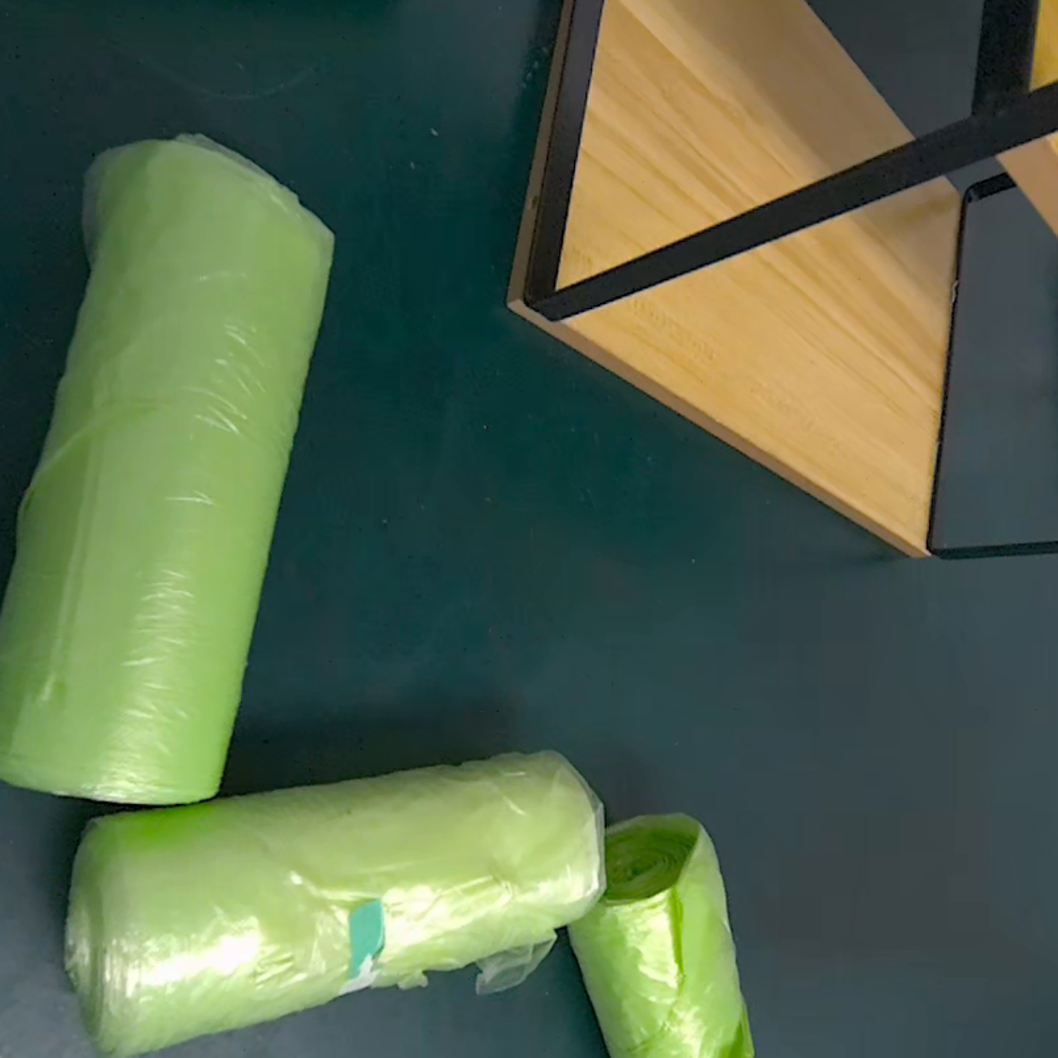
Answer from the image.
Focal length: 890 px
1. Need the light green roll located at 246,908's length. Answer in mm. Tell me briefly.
The length of the light green roll located at 246,908 is about 137 millimetres.
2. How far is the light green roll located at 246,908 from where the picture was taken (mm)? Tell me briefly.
The camera sees the light green roll located at 246,908 at a depth of 204 millimetres.
